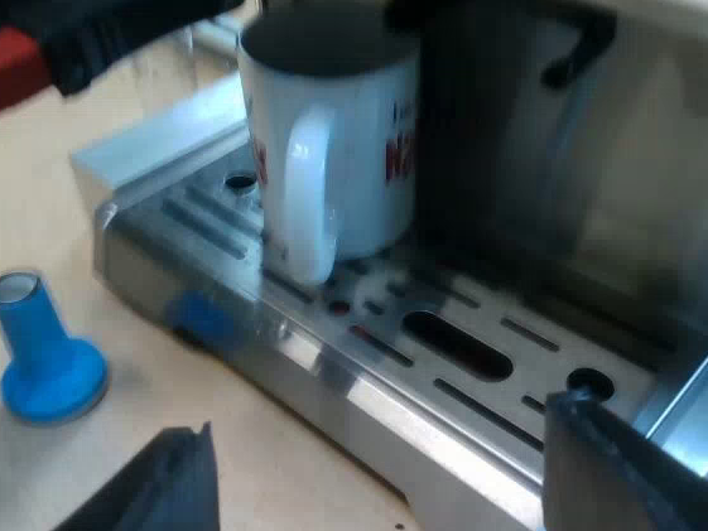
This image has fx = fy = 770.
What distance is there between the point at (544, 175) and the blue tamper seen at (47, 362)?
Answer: Around 25.1 centimetres
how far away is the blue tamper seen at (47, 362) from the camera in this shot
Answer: Around 37.4 centimetres
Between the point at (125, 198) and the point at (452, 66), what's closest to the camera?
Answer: The point at (452, 66)
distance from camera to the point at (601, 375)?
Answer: Around 31.9 centimetres
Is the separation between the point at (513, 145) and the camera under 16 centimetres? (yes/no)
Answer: No
